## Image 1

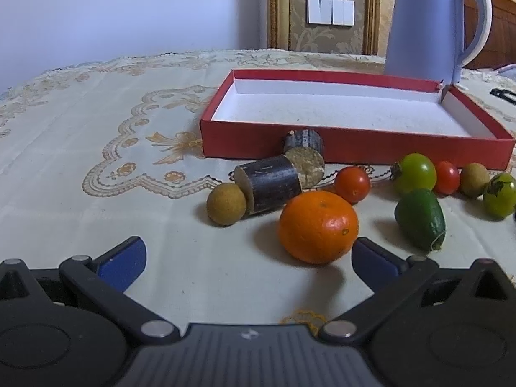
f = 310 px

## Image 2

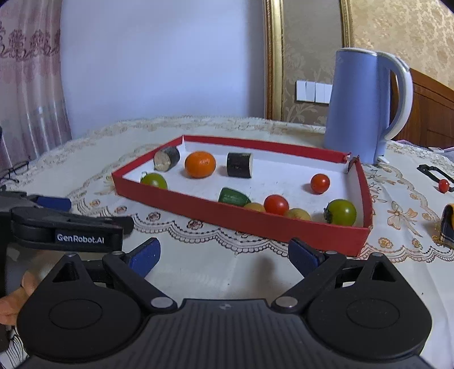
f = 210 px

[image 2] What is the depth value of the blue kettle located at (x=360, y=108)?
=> 12.6 in
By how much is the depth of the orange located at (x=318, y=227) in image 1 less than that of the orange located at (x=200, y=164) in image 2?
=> 5.5 in
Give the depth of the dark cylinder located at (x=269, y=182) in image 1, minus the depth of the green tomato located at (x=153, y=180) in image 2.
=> -2.2 in
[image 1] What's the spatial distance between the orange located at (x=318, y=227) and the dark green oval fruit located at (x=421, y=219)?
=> 2.7 in
